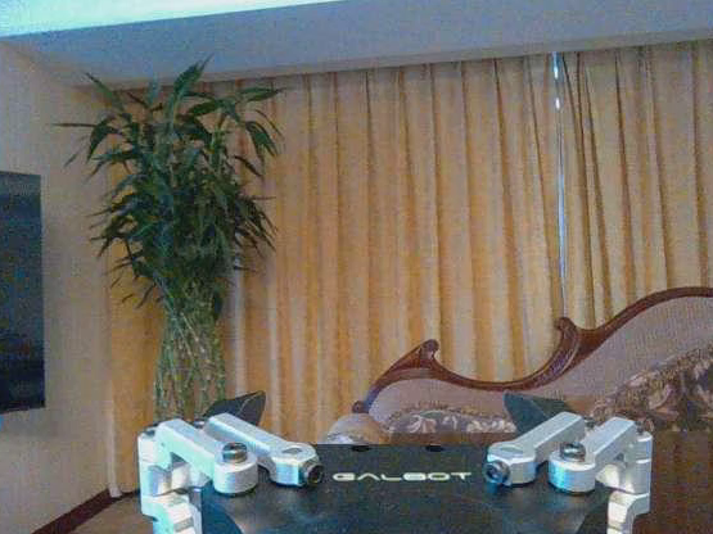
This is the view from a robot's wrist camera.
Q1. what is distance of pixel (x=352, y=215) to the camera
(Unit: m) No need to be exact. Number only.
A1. 2.8

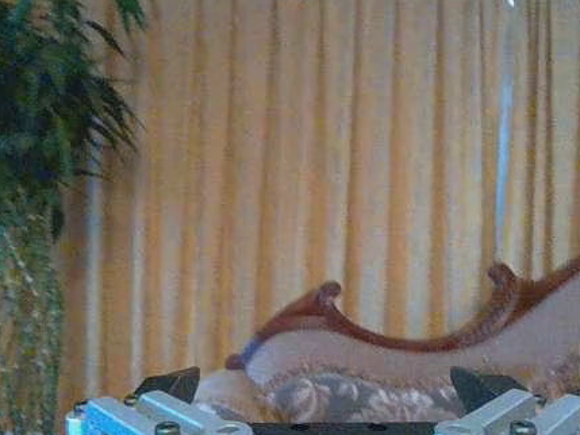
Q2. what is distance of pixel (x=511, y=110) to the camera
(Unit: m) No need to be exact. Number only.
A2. 2.3

